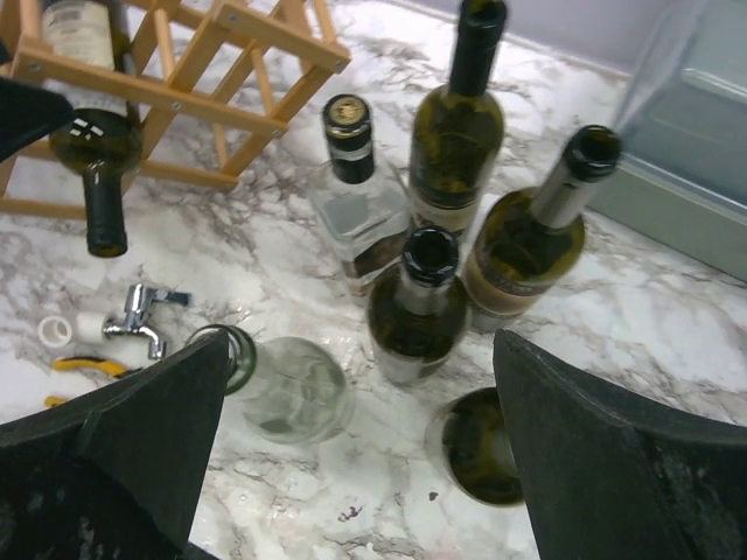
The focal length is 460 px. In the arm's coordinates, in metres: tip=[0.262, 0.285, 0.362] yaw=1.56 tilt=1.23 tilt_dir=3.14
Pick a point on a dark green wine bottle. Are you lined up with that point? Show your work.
Dark green wine bottle: at (418, 302)
Where the gripper would land if lowered straight down: (383, 420)
Gap right in the image ≈ 0.026 m
Gap up in the image ≈ 0.045 m
Image right, in the arm's axes = (cos(yaw), sin(yaw)) = (cos(1.56), sin(1.56)) = (0.011, 1.000)
Image up, in the arm's axes = (-sin(yaw), cos(yaw)) = (-1.000, 0.011)
Move = gap right × image right + gap up × image up = 0.026 × (0.011, 1.000) + 0.045 × (-1.000, 0.011) = (-0.045, 0.026) m
New position = tip + move = (0.262, 0.285) + (-0.045, 0.026) = (0.217, 0.311) m
Length of the move = √((-0.045)² + 0.026²) = 0.052 m
Lined up (within 0.02 m)? 0.052 ≥ 0.02, so no
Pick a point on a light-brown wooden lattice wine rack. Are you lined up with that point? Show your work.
Light-brown wooden lattice wine rack: at (229, 22)
Where the gripper would land if lowered straight down: (383, 420)
Gap right in the image ≈ -0.110 m
Gap up in the image ≈ 0.278 m
Image right, in the arm's axes = (cos(yaw), sin(yaw)) = (cos(1.56), sin(1.56)) = (0.011, 1.000)
Image up, in the arm's axes = (-sin(yaw), cos(yaw)) = (-1.000, 0.011)
Move = gap right × image right + gap up × image up = -0.110 × (0.011, 1.000) + 0.278 × (-1.000, 0.011) = (-0.279, -0.107) m
New position = tip + move = (0.262, 0.285) + (-0.279, -0.107) = (-0.017, 0.178) m
Length of the move = √((-0.279)² + (-0.107)²) = 0.299 m
Lined up (within 0.02 m)? 0.299 ≥ 0.02, so no
